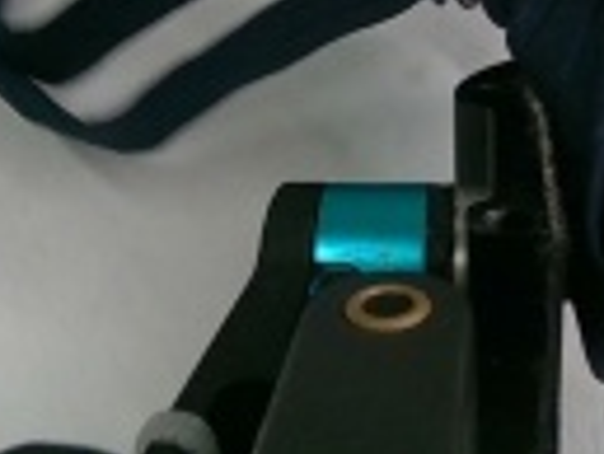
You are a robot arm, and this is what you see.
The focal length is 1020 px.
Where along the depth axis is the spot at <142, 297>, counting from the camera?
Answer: about 13.5 centimetres
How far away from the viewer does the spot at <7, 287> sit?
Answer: about 13.5 centimetres
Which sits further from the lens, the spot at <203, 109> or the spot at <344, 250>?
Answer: the spot at <203, 109>
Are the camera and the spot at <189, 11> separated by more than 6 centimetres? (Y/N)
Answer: Y
